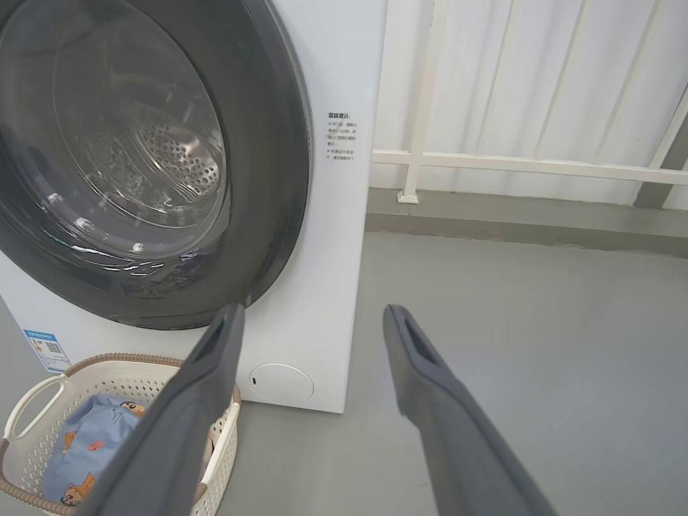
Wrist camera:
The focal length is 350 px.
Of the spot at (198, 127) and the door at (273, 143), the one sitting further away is the spot at (198, 127).
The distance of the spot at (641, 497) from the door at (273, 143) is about 28 in.
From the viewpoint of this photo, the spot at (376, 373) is 28 in away.
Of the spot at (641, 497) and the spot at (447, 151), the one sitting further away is the spot at (447, 151).
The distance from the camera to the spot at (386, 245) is 46 in.
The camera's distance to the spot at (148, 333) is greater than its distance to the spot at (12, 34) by 8 in.
